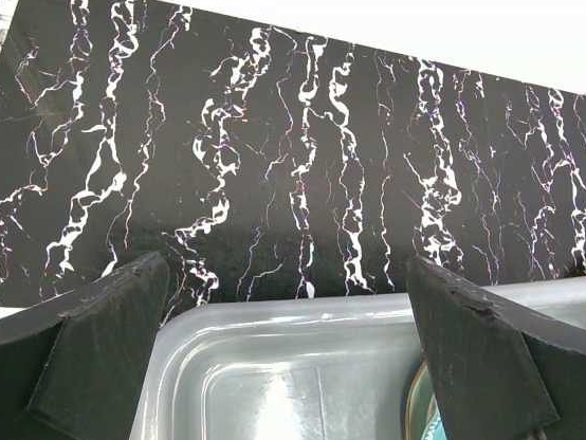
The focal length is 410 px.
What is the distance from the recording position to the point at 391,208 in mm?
483

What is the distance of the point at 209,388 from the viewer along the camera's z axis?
1.214ft

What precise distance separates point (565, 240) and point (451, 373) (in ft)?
1.714

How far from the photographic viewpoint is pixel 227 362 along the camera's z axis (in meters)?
0.378

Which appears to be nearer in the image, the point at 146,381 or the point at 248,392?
the point at 146,381

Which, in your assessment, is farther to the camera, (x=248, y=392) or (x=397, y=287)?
(x=397, y=287)

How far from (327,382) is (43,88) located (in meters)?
0.418

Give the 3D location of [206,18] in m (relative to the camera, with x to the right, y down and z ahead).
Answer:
(-0.107, -0.250, 0.504)

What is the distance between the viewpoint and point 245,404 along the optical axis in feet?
1.232

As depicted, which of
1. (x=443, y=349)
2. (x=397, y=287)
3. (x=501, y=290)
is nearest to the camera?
(x=443, y=349)

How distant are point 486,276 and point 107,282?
46.9 centimetres

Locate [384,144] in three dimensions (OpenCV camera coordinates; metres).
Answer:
(0.113, -0.094, 0.509)

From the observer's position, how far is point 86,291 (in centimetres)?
10.3

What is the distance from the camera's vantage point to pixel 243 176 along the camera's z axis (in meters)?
0.451

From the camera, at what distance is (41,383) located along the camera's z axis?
74 millimetres

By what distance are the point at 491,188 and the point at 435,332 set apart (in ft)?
1.521

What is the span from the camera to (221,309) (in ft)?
0.852

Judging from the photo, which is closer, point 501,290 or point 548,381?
point 548,381

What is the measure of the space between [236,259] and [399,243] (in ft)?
0.611

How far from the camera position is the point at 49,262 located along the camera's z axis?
0.378 metres

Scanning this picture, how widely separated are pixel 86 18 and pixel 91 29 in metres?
0.016

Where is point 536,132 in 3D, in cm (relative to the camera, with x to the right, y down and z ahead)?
(34.8, -12.4, 58.0)

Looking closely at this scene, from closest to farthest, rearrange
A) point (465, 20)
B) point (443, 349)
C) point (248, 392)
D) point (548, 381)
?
point (548, 381) → point (443, 349) → point (248, 392) → point (465, 20)
